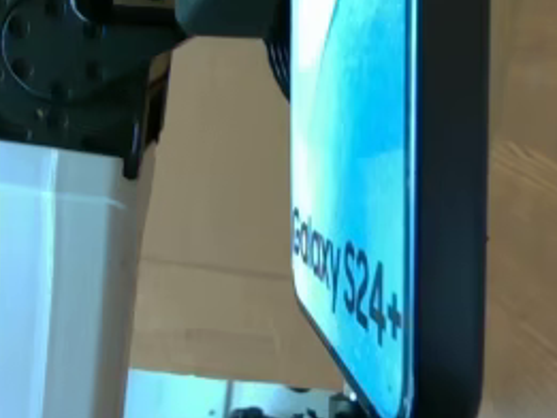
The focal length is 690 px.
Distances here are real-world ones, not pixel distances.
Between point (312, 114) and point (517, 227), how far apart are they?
0.69 meters

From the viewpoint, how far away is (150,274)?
37.11 inches

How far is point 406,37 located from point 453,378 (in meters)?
0.03

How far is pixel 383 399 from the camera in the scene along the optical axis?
70mm

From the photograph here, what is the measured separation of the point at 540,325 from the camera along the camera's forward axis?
0.65 metres

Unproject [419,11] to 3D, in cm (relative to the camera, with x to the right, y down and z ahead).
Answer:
(1.2, -1.7, 5.9)

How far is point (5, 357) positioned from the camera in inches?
11.10

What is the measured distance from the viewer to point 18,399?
0.940ft

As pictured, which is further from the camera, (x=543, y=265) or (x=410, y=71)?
(x=543, y=265)

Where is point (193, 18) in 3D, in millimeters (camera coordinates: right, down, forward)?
(-18, -42, 157)

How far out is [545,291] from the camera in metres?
0.66

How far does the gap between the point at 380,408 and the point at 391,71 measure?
1.34 inches

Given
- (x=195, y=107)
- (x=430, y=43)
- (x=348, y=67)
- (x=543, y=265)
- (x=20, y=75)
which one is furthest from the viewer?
(x=195, y=107)

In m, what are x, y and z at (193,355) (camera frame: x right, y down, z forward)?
(-0.111, 0.196, 0.958)

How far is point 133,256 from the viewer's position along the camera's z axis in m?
0.28

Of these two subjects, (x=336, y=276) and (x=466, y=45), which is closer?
(x=466, y=45)

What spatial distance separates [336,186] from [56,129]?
7.32 inches

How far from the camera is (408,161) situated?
0.06 m

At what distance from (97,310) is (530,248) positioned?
0.54 meters

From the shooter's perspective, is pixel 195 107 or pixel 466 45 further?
pixel 195 107

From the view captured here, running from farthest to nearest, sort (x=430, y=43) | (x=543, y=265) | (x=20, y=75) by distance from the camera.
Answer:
(x=543, y=265) > (x=20, y=75) > (x=430, y=43)

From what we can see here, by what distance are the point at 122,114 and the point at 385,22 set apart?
0.20 m

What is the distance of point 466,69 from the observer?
0.06 meters
